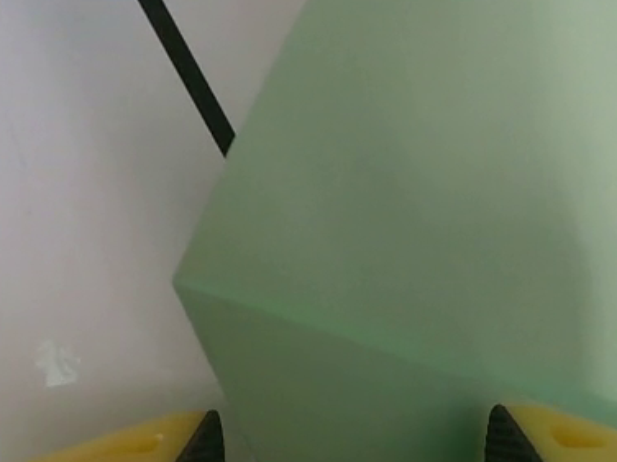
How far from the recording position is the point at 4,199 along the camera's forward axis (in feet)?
0.33

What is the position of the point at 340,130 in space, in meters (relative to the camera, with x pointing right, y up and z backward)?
(0.006, 0.019, -0.118)

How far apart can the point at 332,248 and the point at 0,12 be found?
6.5 centimetres

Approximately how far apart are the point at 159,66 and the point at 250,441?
0.07 m

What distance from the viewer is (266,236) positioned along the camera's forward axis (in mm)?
113

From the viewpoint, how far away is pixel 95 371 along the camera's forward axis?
0.341 ft

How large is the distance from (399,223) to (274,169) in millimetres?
25

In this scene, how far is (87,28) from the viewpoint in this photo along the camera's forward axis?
106 mm

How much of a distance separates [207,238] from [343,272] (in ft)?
0.08

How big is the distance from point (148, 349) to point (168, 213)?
0.074 feet

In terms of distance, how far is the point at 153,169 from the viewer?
0.11 meters

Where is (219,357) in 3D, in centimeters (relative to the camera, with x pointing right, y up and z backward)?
(-1.5, -2.1, -11.2)

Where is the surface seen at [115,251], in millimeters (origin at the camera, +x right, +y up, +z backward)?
(-31, -3, -106)

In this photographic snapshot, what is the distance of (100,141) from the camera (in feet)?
0.35

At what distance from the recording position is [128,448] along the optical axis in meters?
0.08

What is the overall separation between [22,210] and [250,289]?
0.04 m

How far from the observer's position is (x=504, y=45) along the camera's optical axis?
0.431 feet

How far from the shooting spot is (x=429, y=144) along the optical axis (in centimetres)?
12.3
